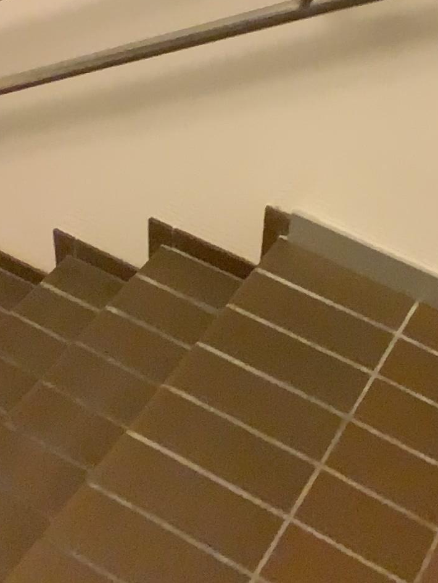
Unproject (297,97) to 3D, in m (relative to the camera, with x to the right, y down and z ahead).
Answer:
(0.14, -0.34, 1.68)

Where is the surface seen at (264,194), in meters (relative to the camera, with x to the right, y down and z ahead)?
(0.09, -0.19, 1.88)

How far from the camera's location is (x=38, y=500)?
174 cm

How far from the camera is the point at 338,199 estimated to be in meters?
1.78

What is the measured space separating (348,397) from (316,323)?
0.17m

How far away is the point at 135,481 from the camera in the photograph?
1.57 metres

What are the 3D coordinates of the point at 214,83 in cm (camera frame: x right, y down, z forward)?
(-1, -38, 177)

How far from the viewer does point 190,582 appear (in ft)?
4.78

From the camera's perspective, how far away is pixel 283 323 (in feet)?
5.89

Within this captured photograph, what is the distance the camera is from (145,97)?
190 cm

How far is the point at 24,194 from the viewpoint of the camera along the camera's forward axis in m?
2.34

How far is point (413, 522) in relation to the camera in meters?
1.53

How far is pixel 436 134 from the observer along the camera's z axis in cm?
156
